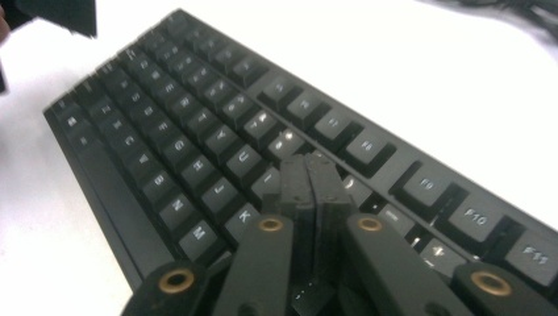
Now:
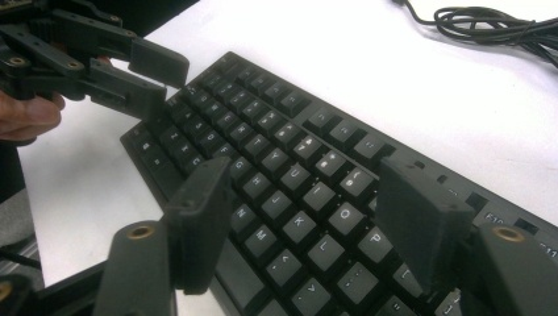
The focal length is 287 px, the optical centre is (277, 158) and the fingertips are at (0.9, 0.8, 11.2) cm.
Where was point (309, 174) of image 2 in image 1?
[261, 158]
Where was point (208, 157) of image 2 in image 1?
[145, 135]
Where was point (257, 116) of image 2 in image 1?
[204, 86]
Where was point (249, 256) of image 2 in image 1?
[182, 259]
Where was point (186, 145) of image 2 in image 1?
[119, 121]
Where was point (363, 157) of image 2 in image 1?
[325, 137]
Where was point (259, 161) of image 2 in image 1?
[203, 141]
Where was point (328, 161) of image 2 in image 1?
[283, 141]
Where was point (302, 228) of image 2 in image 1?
[247, 225]
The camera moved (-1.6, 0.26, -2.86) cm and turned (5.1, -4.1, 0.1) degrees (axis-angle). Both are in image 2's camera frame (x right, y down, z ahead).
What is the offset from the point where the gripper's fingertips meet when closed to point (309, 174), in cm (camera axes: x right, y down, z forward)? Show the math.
In image 1: (261, 158)
Lens distortion: small
Corrected for the turn = (261, 158) rotated by (-5.1, 4.1, -0.1) degrees = (282, 184)
Parallax in x = 282 - 309 = -27 px
Pixels from centre = 282 - 277 = 5 px
Depth = (focal length * move right - pixels from centre * move ahead) / parallax = (287 * (-1.6) - 5 * (-2.86)) / (-27) = (-459.2 - (-14.3)) / (-27) = -444.9 / (-27) = 16.5 cm
Right of the camera = (x - centre x) * depth / focal length = (309 - 277) * 16.5 / 287 = 1.8 cm
Down from the camera = (y - centre y) * depth / focal length = (174 - 158) * 16.5 / 287 = 0.9 cm
From the fingertips = (right, down, depth) - fingertips = (1.8, 0.9, 16.5) - (0.9, 0.8, 11.2) = (0.9, 0.1, 5.3) cm
If I closed now, would that point be between the fingertips? no
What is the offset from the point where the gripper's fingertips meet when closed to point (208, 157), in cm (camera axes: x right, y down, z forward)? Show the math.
In image 1: (145, 135)
Lens distortion: small
Corrected for the turn = (145, 135) rotated by (-5.1, 4.1, -0.1) degrees = (169, 161)
Parallax in x = 169 - 208 = -39 px
Pixels from centre = 169 - 277 = -108 px
Depth = (focal length * move right - pixels from centre * move ahead) / parallax = (287 * (-1.6) - (-108) * (-2.86)) / (-39) = (-459.2 - 308.88) / (-39) = -768.08 / (-39) = 19.7 cm
Right of the camera = (x - centre x) * depth / focal length = (208 - 277) * 19.7 / 287 = -4.7 cm
Down from the camera = (y - centre y) * depth / focal length = (157 - 158) * 19.7 / 287 = -0.1 cm
From the fingertips = (right, down, depth) - fingertips = (-4.7, -0.1, 19.7) - (0.9, 0.8, 11.2) = (-5.6, -0.9, 8.5) cm
If I closed now, would that point be between the fingertips? no
